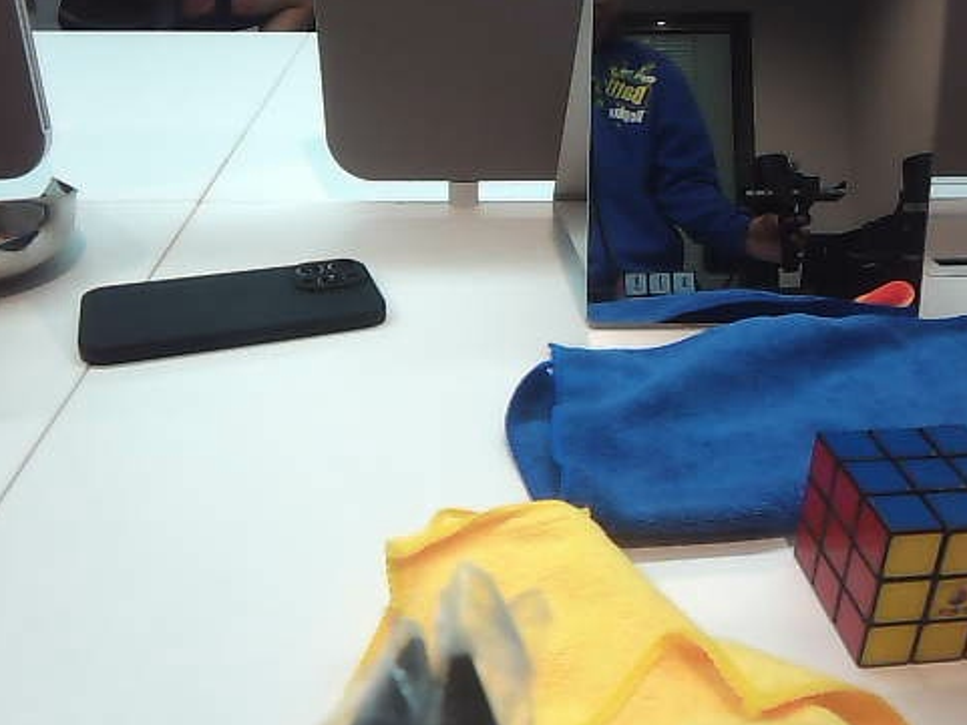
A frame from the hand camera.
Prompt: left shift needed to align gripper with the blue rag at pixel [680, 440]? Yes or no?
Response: No.

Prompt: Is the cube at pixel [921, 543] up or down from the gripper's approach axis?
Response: For pointing at the cube at pixel [921, 543], the required vertical shift in the end effector's frame is down.

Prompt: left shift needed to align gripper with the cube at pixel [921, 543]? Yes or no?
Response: No.

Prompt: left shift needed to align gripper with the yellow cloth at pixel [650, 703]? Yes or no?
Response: No.

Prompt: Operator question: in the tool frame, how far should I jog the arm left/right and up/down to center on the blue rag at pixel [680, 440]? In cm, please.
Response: Go 7.7 cm to the right and 16.7 cm down.

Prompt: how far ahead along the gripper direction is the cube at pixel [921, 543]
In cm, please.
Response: 15.2 cm from the fingertips.

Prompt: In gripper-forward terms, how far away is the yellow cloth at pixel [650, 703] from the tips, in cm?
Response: Looks like 11.1 cm.

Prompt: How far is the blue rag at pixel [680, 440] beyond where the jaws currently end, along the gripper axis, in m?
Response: That'd be 0.264 m.

